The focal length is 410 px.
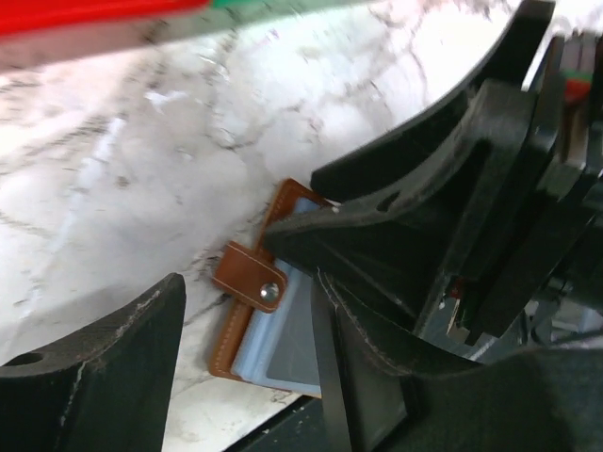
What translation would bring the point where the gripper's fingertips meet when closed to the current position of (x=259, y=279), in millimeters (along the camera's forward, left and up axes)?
(42, 1, -4)

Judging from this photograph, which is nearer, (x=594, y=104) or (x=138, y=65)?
(x=594, y=104)

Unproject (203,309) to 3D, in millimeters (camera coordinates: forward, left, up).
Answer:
(192, 47, -40)

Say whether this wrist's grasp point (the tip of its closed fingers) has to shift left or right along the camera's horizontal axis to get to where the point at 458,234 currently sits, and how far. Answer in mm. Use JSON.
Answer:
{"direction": "right", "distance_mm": 62}

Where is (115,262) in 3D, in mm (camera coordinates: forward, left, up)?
(165, 78, -15)

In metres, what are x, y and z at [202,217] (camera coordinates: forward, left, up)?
(0.187, 0.046, 0.004)

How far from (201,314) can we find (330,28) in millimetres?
164

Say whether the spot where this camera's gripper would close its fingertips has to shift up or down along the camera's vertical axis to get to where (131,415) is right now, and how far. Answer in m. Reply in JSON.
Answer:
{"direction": "down", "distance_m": 0.021}

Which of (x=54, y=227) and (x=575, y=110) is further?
(x=54, y=227)

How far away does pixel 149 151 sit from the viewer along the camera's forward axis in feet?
0.556

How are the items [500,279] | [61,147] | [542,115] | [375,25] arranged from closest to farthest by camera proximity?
[542,115], [500,279], [61,147], [375,25]

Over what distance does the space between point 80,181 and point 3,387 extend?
129 millimetres

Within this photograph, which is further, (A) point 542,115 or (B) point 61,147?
(B) point 61,147

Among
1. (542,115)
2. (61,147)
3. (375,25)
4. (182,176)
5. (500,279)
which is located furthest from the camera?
(375,25)

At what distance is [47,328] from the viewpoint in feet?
0.497

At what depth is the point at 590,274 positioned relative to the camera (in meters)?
0.124

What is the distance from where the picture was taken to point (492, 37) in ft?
1.036

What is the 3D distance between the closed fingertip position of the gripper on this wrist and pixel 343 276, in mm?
44

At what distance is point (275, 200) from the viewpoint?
204mm

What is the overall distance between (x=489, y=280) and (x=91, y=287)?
0.149 metres

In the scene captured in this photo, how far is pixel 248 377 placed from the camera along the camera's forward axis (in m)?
0.194

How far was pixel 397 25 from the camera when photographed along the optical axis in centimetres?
25.3

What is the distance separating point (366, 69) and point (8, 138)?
0.609 feet

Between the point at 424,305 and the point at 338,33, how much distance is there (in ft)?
0.519

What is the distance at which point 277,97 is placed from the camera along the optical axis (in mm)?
206

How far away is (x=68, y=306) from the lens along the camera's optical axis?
0.510ft

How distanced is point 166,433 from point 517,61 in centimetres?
21.1
